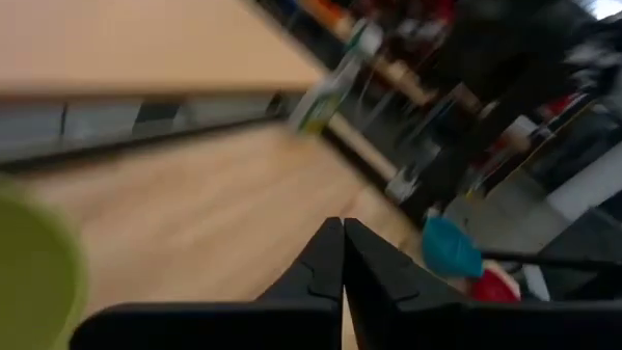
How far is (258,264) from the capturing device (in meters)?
0.447

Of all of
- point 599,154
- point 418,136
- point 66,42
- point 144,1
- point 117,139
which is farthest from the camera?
point 599,154

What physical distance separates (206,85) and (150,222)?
31.3cm

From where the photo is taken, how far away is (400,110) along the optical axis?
3.419 meters

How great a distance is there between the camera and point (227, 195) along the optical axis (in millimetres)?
506

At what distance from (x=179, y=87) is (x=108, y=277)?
1.143 ft

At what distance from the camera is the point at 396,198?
2.632 ft

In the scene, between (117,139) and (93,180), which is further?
(117,139)

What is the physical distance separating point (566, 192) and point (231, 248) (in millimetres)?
5036

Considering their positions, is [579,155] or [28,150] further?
[579,155]

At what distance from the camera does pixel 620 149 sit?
384.1 centimetres

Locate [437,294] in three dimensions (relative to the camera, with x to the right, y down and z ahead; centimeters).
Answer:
(2.3, 2.2, 6.0)

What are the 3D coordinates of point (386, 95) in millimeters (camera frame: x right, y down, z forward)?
(755, -796, 3337)

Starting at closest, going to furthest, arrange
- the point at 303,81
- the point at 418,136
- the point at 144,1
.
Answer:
the point at 144,1, the point at 303,81, the point at 418,136

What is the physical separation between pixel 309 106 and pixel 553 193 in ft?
15.583

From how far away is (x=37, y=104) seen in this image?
41.8cm

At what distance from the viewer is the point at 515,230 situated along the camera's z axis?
3550 millimetres

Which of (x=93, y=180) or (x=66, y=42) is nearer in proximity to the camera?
(x=93, y=180)

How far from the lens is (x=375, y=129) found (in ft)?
11.149

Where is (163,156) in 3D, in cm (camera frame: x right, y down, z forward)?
(-21.3, -2.7, 48.8)

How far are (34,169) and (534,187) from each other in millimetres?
5205

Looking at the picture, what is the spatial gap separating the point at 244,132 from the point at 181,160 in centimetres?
17.3

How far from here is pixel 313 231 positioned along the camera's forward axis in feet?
1.833
